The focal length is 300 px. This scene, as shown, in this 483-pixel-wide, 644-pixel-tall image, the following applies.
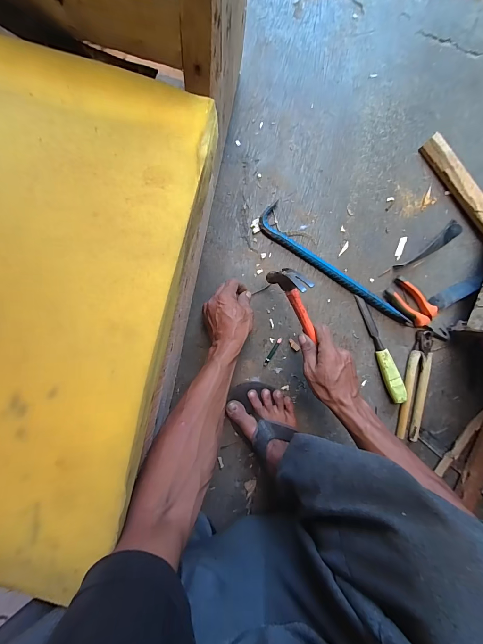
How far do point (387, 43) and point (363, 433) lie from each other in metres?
0.693

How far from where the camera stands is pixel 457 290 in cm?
58.4

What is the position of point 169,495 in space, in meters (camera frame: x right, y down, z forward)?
(-0.076, 0.182, 0.311)

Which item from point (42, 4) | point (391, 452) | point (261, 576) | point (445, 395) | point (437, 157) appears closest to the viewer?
point (42, 4)

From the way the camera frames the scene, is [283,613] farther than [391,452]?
No

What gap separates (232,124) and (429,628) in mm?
670

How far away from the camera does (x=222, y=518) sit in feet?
1.924

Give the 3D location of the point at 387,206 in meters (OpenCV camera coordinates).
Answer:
(0.282, -0.225, 0.574)

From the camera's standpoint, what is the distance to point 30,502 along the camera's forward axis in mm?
262

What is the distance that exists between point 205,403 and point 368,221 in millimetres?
459

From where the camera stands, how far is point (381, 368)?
0.579 meters

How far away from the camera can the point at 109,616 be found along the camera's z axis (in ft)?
0.714

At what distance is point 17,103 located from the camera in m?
0.262

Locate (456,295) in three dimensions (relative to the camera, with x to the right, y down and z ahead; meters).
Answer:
(0.422, -0.052, 0.582)

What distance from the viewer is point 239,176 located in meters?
0.552

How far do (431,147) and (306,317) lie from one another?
0.407 metres

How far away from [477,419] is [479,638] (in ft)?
1.887

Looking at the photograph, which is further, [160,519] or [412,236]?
[412,236]

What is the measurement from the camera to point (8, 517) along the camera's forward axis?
0.860 ft

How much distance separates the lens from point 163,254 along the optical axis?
272 millimetres

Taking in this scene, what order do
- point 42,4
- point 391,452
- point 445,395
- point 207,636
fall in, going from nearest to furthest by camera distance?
point 42,4, point 207,636, point 391,452, point 445,395

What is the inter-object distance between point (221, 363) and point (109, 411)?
0.633ft

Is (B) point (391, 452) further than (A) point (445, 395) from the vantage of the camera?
No
